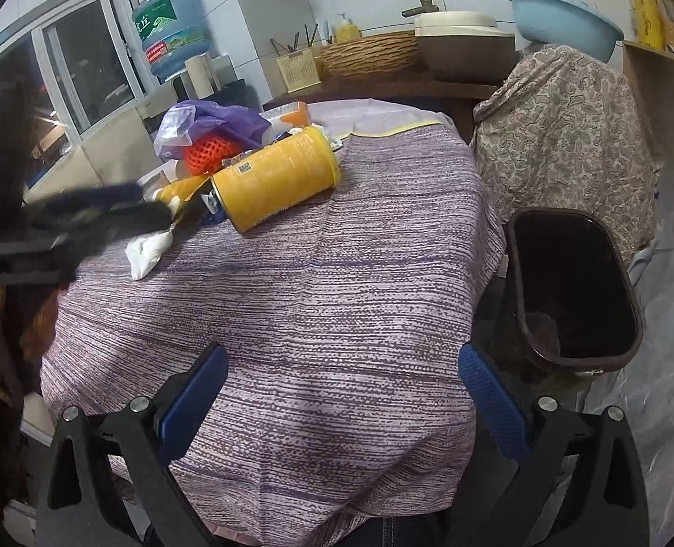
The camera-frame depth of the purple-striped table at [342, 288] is 20.7 centimetres.
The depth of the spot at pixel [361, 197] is 27.7 centimetres.
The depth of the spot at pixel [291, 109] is 39.7 centimetres.
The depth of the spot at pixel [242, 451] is 14.1 centimetres.
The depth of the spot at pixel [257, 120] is 34.9 centimetres.
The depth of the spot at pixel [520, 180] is 56.0 centimetres.
